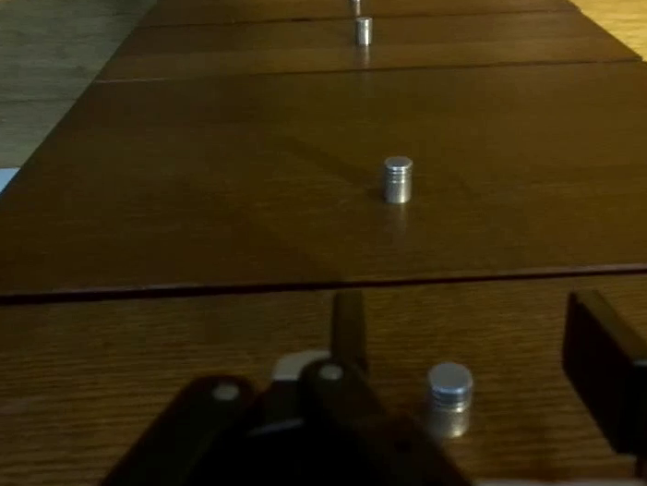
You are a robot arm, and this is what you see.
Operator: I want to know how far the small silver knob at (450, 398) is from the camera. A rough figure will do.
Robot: About 18 cm.
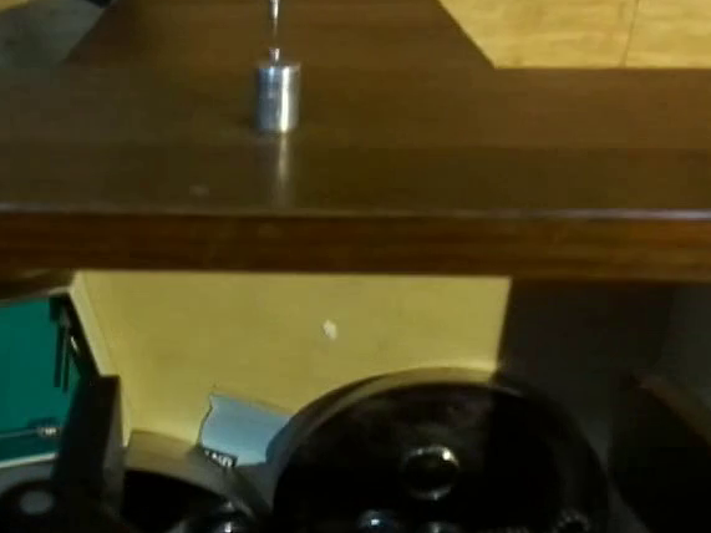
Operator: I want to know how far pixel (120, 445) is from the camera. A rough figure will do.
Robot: About 14 cm.
